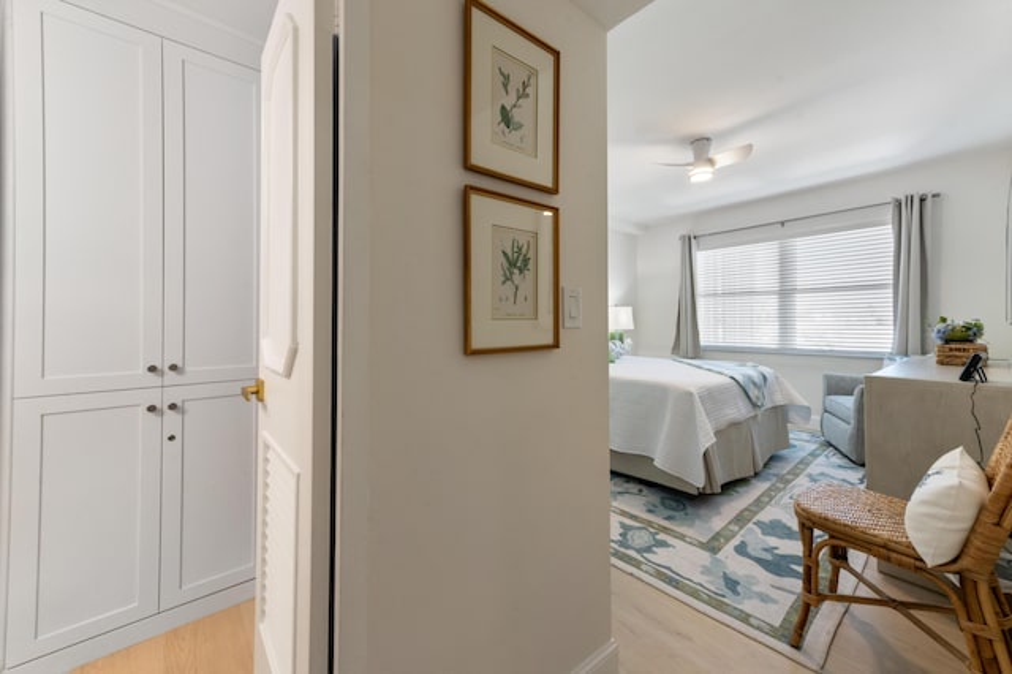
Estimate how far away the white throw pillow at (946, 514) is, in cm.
108.7
